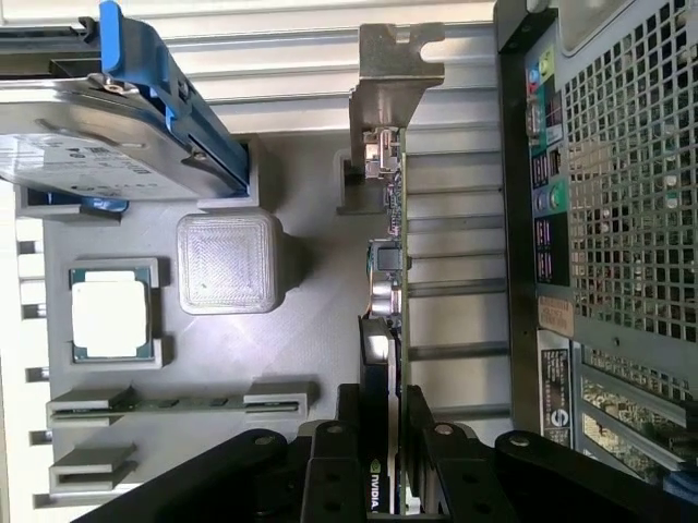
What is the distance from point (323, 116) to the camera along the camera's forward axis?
0.861ft

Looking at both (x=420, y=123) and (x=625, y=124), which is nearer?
(x=625, y=124)

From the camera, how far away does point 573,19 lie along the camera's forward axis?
19.4 centimetres

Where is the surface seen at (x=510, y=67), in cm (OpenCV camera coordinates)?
(9.1, -11.3, 24.2)

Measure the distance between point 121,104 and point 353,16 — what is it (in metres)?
0.19

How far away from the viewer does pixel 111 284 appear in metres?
0.24

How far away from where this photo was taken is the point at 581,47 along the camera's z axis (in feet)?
0.61

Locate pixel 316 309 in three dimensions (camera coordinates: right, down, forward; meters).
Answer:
(-0.020, 0.026, 0.259)

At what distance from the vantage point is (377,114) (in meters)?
0.16

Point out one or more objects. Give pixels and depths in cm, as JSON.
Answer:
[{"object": "grey holder tray", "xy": [311, 339], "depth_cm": 26.0}, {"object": "memory stick", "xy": [165, 402], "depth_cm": 25.4}, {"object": "processor chip", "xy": [110, 311], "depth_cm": 24.3}, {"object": "silver bracket", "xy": [398, 76], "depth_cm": 12.7}, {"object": "hard drive", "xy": [110, 135], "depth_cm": 13.9}, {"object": "gpu", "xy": [392, 267], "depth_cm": 15.5}]

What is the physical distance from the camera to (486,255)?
26.6 cm

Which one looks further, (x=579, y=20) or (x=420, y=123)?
(x=420, y=123)

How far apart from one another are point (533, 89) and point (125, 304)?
256 millimetres

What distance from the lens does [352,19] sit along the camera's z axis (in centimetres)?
26.2

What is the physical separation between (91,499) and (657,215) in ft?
1.11

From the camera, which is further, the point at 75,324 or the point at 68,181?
the point at 75,324

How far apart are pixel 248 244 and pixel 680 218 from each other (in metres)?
0.14

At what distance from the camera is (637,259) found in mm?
161
